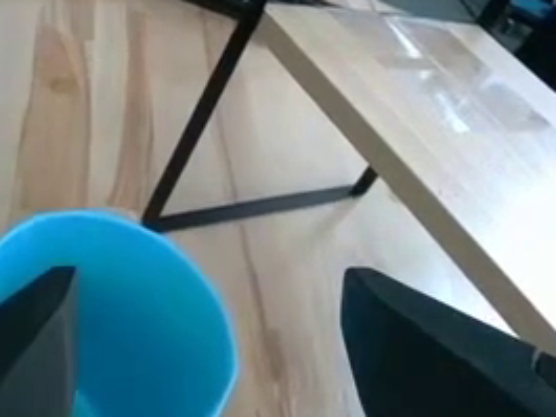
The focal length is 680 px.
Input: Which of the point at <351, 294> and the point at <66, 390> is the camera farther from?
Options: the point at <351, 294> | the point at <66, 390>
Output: the point at <351, 294>
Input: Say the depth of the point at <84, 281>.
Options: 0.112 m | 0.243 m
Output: 0.243 m
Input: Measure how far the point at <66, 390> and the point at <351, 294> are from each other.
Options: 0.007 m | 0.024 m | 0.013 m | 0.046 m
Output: 0.046 m
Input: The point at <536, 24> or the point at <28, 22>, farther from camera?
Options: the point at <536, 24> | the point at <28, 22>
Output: the point at <536, 24>
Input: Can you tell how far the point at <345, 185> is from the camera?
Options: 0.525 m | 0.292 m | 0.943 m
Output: 0.525 m
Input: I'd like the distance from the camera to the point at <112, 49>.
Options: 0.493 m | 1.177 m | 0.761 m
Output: 0.493 m
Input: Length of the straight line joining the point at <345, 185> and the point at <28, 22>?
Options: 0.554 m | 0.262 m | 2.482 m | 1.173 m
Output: 0.262 m
